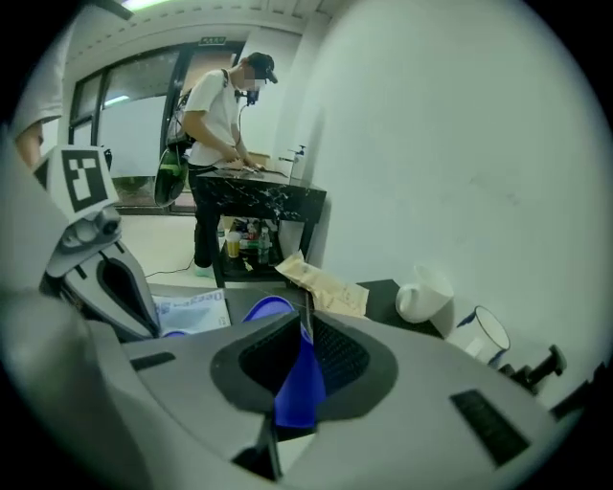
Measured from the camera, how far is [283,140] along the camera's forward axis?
4.037 ft

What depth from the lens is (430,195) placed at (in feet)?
0.69

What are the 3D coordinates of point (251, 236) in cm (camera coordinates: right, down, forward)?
(-37.5, -4.4, 95.0)

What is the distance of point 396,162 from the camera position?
281 millimetres

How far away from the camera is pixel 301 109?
1.08 m

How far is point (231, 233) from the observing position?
775 millimetres

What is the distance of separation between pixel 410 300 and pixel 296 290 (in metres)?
0.17

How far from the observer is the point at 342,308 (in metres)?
0.17

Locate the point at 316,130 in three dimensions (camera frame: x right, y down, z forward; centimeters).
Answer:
(6.0, -67.2, 73.3)

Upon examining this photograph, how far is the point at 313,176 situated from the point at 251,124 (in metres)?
1.19

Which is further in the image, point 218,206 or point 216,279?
point 216,279

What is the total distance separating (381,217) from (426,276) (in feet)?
0.56

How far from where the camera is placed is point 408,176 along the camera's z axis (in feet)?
0.83

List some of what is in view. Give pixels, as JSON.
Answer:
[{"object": "blue lid", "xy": [299, 378]}]

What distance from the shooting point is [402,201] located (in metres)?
0.27

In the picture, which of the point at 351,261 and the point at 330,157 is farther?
the point at 330,157

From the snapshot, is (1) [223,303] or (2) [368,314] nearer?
(1) [223,303]

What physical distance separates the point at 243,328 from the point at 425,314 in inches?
9.51
